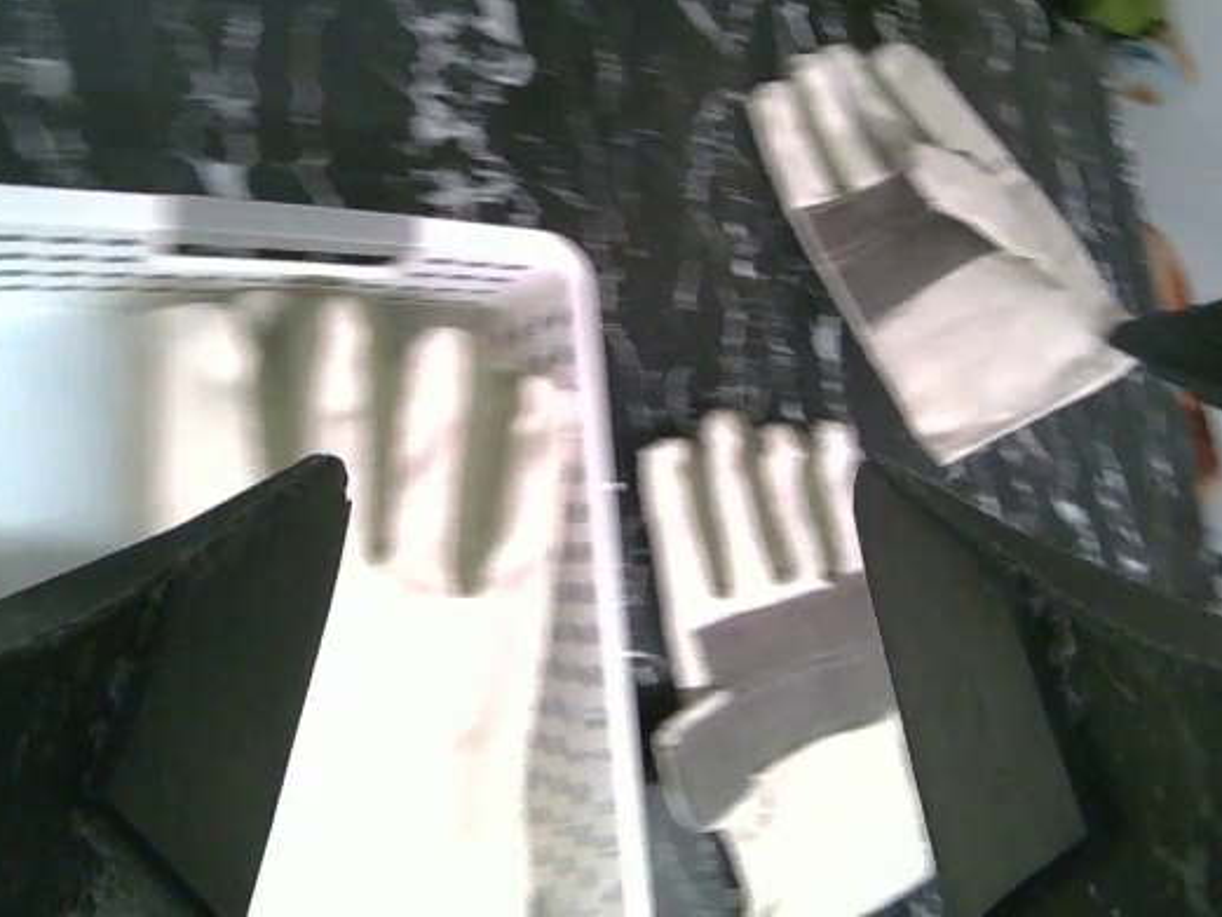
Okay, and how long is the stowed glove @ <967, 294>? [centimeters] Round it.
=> 25
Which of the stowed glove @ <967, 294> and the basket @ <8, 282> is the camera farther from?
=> stowed glove
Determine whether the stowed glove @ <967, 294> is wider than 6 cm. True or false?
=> true
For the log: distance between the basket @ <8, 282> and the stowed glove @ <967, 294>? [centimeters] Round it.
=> 44
